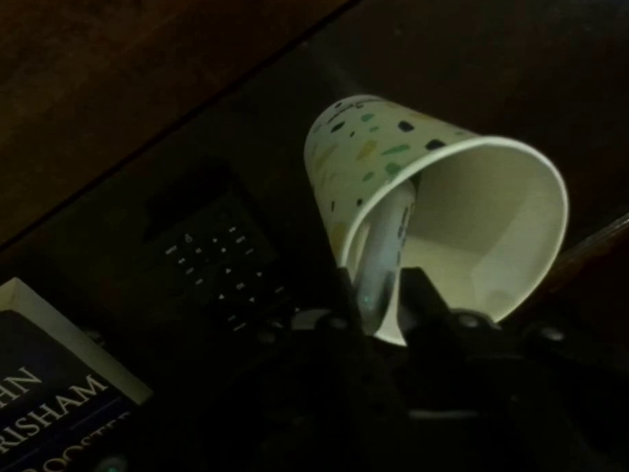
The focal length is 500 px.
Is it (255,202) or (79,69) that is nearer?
(79,69)

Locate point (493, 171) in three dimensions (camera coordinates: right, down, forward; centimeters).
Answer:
(7.1, -2.5, 20.3)

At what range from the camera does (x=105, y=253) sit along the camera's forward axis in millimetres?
270

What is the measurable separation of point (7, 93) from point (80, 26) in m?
0.05

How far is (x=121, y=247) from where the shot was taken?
270 millimetres

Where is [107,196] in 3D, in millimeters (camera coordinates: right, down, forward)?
(-107, -21, 255)

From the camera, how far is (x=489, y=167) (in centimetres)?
20.3

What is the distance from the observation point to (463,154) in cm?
21.5

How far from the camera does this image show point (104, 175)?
253mm

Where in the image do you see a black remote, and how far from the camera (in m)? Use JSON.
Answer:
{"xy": [220, 266], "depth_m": 0.260}

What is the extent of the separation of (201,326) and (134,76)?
15.4 centimetres

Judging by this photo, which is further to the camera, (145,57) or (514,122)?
(514,122)

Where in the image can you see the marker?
(385, 244)

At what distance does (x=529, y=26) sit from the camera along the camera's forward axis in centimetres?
26.9

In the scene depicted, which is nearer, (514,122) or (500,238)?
(500,238)

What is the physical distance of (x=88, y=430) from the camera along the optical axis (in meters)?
0.29

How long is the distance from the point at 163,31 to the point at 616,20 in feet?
0.78

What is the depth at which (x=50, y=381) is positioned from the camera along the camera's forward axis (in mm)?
269

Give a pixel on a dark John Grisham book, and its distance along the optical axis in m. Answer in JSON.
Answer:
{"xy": [19, 401], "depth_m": 0.269}

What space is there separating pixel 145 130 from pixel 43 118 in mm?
46
